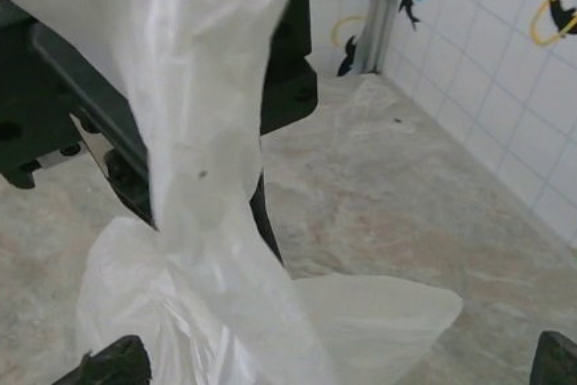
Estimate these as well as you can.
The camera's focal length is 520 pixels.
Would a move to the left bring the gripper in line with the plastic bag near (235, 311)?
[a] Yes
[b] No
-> a
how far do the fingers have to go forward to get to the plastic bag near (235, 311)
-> 1.1 centimetres.
